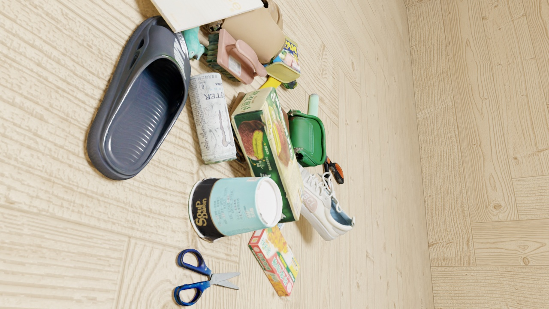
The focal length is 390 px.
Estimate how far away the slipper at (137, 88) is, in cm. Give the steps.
Edges: (173, 31), (109, 179)
True span across the view ~ 22.1 cm
Apparent span = sqrt((173 - 109)**2 + (179 - 31)**2) = 161 px
Distance from the camera = focal length * true span / apparent span = 390 * 22.1 / 161 = 53.5 cm
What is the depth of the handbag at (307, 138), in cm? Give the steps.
Edges: (299, 110), (305, 167)
True span across the view ~ 13.8 cm
Apparent span = sqrt((305 - 299)**2 + (167 - 110)**2) = 57 px
Distance from the camera = focal length * true span / apparent span = 390 * 13.8 / 57 = 94.4 cm
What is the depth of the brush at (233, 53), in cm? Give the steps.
Edges: (208, 38), (266, 75)
True span across the view ~ 12.8 cm
Apparent span = sqrt((266 - 208)**2 + (75 - 38)**2) = 69 px
Distance from the camera = focal length * true span / apparent span = 390 * 12.8 / 69 = 72.3 cm
